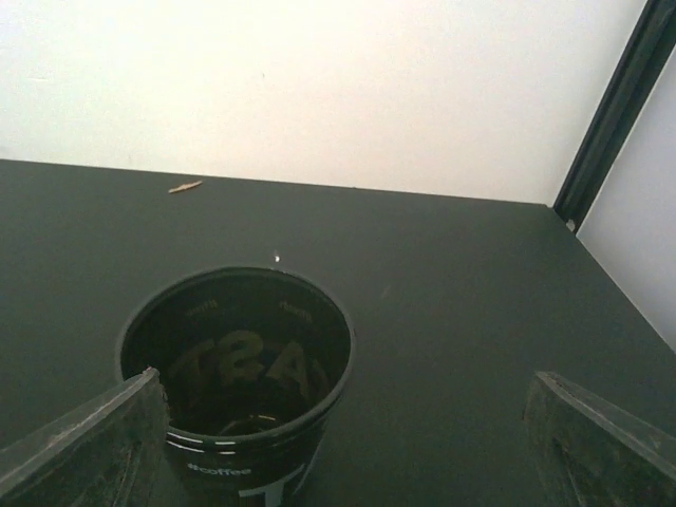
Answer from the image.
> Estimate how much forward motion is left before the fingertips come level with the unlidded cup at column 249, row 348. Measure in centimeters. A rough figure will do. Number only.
10
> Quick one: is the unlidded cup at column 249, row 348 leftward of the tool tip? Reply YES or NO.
YES
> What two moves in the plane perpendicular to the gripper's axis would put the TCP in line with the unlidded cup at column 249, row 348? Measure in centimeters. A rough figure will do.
left 5 and down 6
